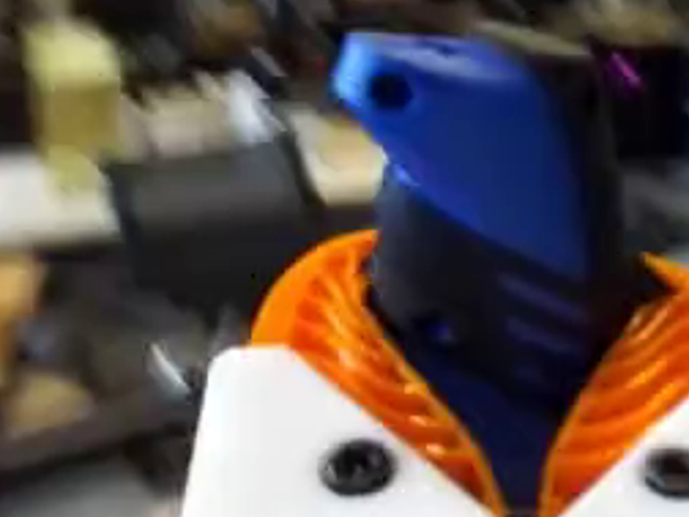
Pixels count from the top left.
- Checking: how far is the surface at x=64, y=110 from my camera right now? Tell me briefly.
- The surface at x=64, y=110 sits about 2.27 metres away.
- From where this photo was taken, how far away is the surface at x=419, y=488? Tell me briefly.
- It's roughly 0.12 metres from the lens.
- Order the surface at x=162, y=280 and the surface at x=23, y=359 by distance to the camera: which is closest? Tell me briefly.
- The surface at x=23, y=359 is nearer.
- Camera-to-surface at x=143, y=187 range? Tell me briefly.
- 1.87 metres.
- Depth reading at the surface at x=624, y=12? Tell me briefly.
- Roughly 4.41 metres.
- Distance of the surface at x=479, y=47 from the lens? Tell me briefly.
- Somewhere near 0.15 metres.
